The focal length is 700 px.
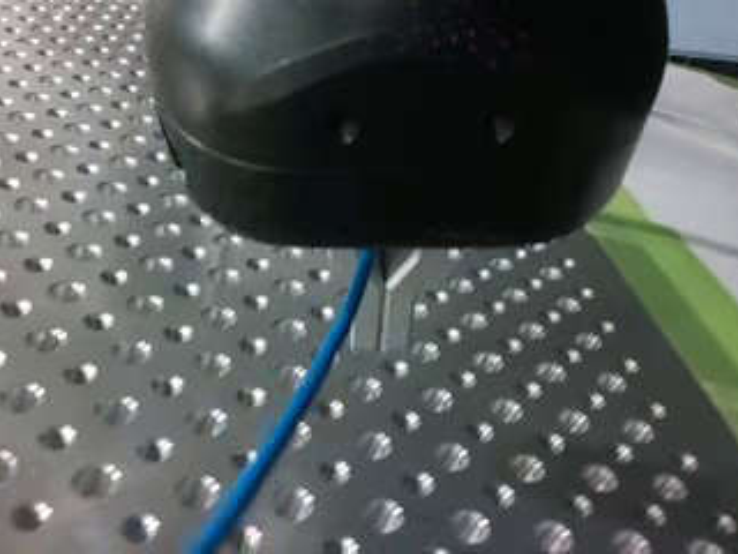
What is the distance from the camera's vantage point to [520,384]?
8.03 inches

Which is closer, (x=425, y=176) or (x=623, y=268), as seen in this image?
(x=425, y=176)

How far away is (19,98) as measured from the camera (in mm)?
266

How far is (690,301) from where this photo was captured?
27.9 centimetres

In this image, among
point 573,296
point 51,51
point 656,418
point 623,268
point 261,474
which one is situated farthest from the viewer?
point 51,51

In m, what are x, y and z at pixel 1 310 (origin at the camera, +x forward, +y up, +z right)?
(0.169, -0.008, -0.091)

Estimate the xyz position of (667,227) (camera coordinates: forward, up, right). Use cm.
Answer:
(33.9, 2.3, 13.9)

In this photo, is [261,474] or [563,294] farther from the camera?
[563,294]

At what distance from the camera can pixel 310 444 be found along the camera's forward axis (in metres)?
0.161

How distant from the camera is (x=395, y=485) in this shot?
15.8 cm

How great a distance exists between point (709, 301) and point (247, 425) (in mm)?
205

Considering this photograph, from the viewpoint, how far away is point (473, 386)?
0.648 ft

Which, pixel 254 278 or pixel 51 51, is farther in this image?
pixel 51 51

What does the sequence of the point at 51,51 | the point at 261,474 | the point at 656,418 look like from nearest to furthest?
the point at 261,474 → the point at 656,418 → the point at 51,51

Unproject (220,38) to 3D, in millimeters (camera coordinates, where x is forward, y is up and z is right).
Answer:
(78, 26, -16)

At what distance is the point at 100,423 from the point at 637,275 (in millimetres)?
216

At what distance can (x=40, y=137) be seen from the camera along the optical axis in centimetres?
24.5

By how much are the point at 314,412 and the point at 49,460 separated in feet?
0.200

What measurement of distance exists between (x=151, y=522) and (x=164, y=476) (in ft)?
0.038

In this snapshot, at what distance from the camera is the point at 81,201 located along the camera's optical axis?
0.717ft

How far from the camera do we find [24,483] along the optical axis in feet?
0.431

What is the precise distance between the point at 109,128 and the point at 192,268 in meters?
0.100

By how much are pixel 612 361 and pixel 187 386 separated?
0.444 feet
